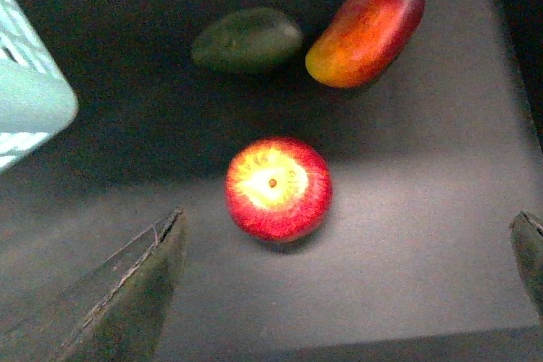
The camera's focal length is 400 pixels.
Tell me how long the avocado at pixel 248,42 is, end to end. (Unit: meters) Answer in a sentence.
In real life, the avocado at pixel 248,42 is about 0.096 meters long.
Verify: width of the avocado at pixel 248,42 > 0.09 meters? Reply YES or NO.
NO
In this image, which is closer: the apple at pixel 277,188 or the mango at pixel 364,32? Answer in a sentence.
Measured from the camera, the closer of the apple at pixel 277,188 and the mango at pixel 364,32 is the apple.
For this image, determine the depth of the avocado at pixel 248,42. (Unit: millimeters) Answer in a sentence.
Measured from the camera, the avocado at pixel 248,42 is 332 millimeters away.
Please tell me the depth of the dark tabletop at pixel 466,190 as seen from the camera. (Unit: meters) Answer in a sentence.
Looking through the camera, the dark tabletop at pixel 466,190 is about 0.337 meters away.
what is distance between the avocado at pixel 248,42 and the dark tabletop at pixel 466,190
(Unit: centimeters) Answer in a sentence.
Measured point to point, the avocado at pixel 248,42 and the dark tabletop at pixel 466,190 are 22.4 centimeters apart.
